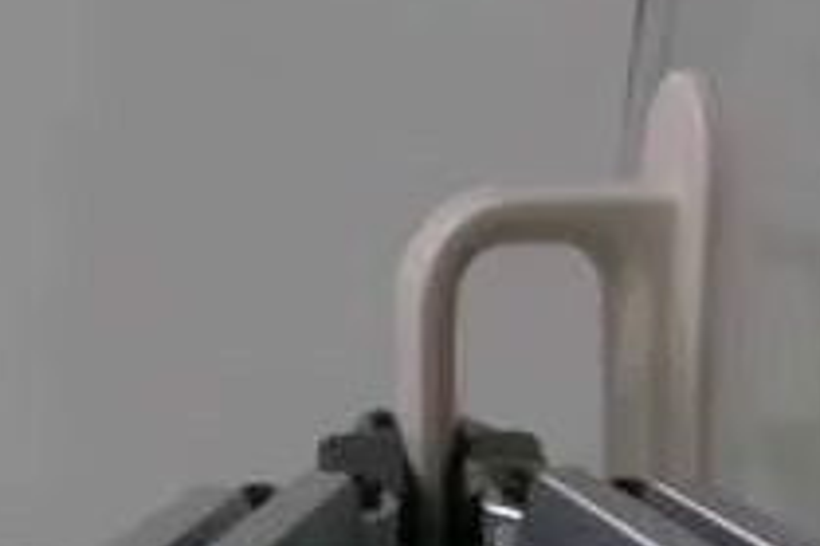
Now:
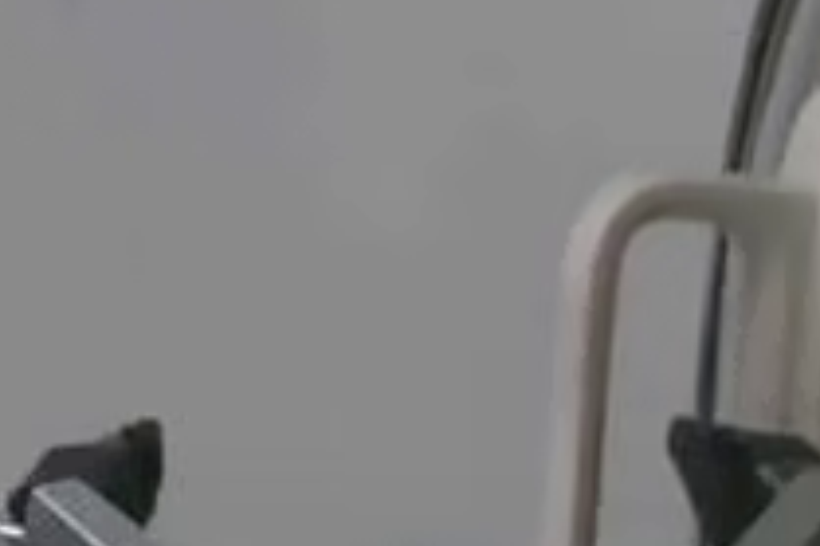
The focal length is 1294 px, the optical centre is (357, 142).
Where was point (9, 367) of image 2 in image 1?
[131, 282]
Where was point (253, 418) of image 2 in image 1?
[369, 334]
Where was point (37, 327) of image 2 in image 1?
[158, 244]
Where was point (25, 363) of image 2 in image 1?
[147, 278]
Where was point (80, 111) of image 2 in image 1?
[200, 33]
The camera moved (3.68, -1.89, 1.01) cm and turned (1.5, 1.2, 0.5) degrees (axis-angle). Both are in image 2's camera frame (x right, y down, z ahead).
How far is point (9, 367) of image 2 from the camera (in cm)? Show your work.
In image 1: (131, 282)
Lens distortion: small
Corrected for the turn = (131, 282) rotated by (-1.5, -1.2, -0.5) degrees = (104, 319)
Shift in x = 104 - 9 = 95 px
Pixels from centre = 104 - 357 = -253 px
Depth = (focal length × move right - pixels from centre × move ahead) / shift = (1294 × 3.68 - (-253) × 1.01) / 95 = (4761.92 - (-255.53)) / 95 = 5017.45 / 95 = 52.8 cm
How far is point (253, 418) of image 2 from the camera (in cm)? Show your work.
In image 1: (369, 334)
Lens distortion: small
Corrected for the turn = (369, 334) rotated by (-1.5, -1.2, -0.5) degrees = (344, 369)
Shift in x = 344 - 253 = 91 px
Pixels from centre = 344 - 357 = -13 px
Depth = (focal length × move right - pixels from centre × move ahead) / shift = (1294 × 3.68 - (-13) × 1.01) / 91 = (4761.92 - (-13.13)) / 91 = 4775.05 / 91 = 52.5 cm
